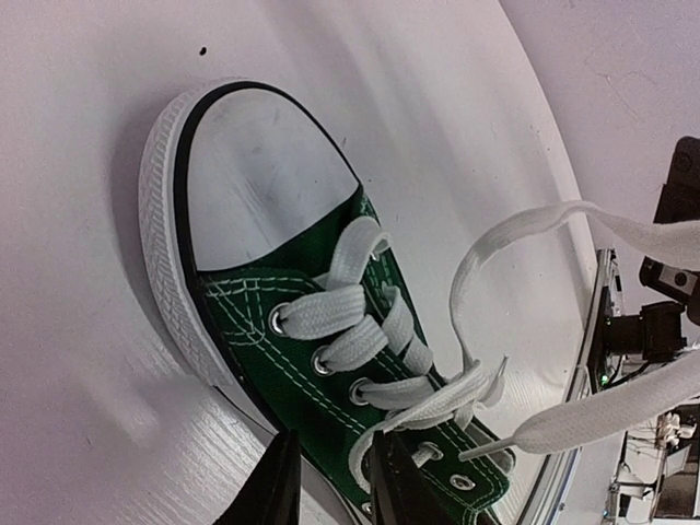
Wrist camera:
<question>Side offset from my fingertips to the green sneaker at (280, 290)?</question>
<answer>left 1.6cm</answer>
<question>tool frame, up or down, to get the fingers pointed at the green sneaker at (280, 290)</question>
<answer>up</answer>
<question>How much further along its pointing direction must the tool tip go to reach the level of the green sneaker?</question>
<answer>2.1cm</answer>
